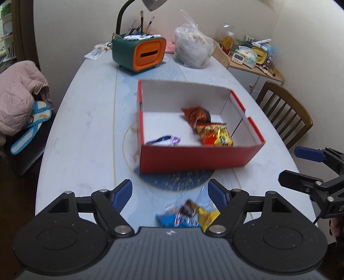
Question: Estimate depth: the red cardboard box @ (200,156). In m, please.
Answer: roughly 0.308 metres

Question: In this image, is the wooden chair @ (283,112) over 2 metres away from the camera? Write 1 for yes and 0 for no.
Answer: 0

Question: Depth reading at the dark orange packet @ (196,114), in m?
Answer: roughly 0.431 metres

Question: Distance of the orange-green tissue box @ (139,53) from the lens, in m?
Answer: roughly 0.536 metres

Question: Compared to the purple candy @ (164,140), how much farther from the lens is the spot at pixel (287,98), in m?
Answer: roughly 0.461 metres

